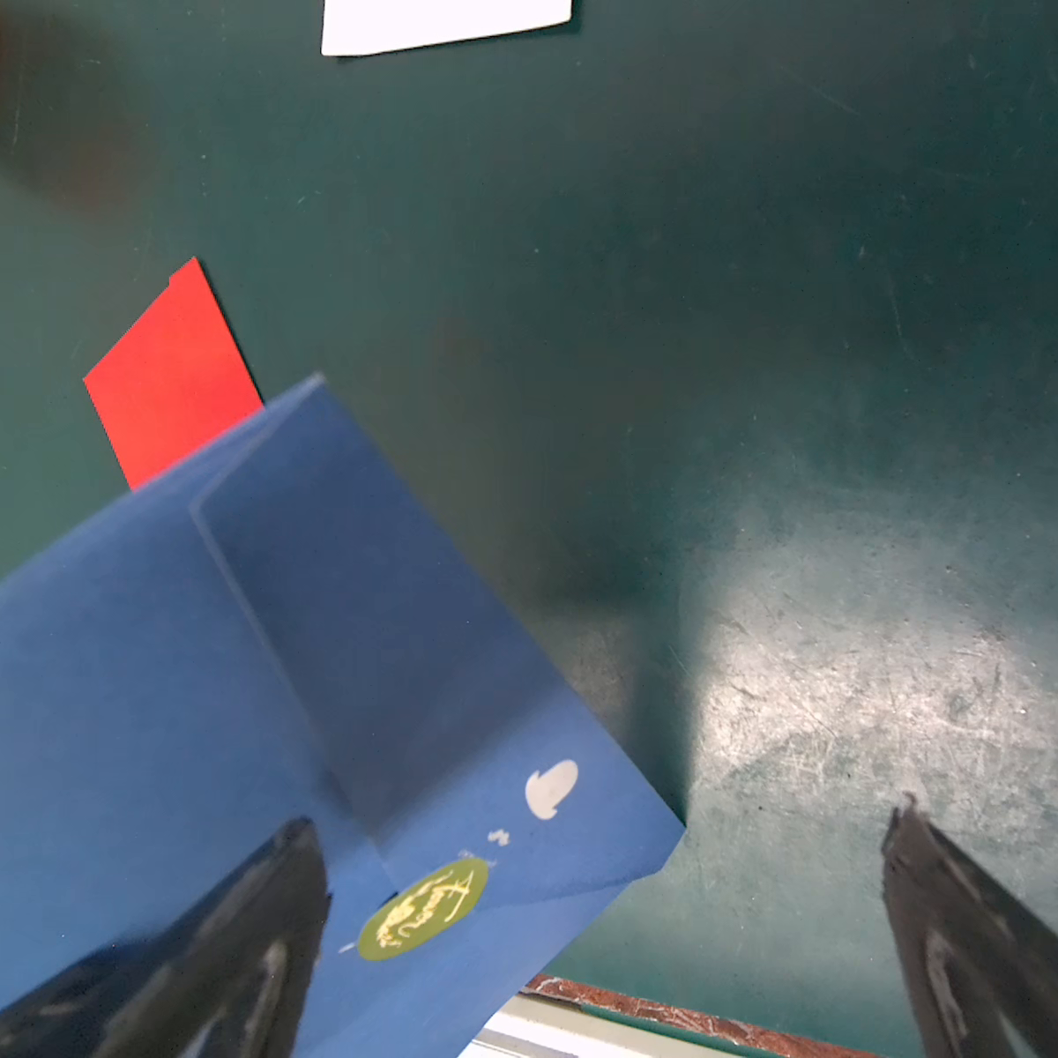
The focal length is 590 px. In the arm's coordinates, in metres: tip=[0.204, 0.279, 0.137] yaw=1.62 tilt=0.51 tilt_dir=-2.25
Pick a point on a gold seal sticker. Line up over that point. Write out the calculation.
Gold seal sticker: pixel (440, 901)
Where the gripper would land: (734, 627)
Gap right in the image ≈ -0.047 m
Gap up in the image ≈ -0.037 m
Image right, in the arm's axes = (cos(yaw), sin(yaw)) = (cos(1.62), sin(1.62)) = (-0.049, 0.999)
Image up, in the arm's axes = (-sin(yaw), cos(yaw)) = (-0.999, -0.049)
Move = gap right × image right + gap up × image up = -0.047 × (-0.049, 0.999) + (-0.037) × (-0.999, -0.049) = (0.039, -0.045) m
Target = tip + move = (0.204, 0.279) + (0.039, -0.045) = (0.243, 0.234) m
Length of the move = √(0.039² + (-0.045)²) = 0.060 m
Lined up before moving (within 0.02 m)? 0.060 ≥ 0.02, so no
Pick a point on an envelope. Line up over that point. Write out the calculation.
Envelope: pixel (252, 659)
Where the gripper would land: (734, 627)
Gap right in the image ≈ -0.040 m
Gap up in the image ≈ 0.033 m (as if seen from straight overhead; perspective puts the point's pixel below the landing spot)
Image right, in the arm's axes = (cos(yaw), sin(yaw)) = (cos(1.62), sin(1.62)) = (-0.049, 0.999)
Image up, in the arm's axes = (-sin(yaw), cos(yaw)) = (-0.999, -0.049)
Move = gap right × image right + gap up × image up = -0.040 × (-0.049, 0.999) + 0.033 × (-0.999, -0.049) = (-0.031, -0.042) m
Target = tip + move = (0.204, 0.279) + (-0.031, -0.042) = (0.173, 0.237) m
Length of the move = √((-0.031)² + (-0.042)²) = 0.052 m
Lined up before moving (within 0.02 m)? 0.052 ≥ 0.02, so no
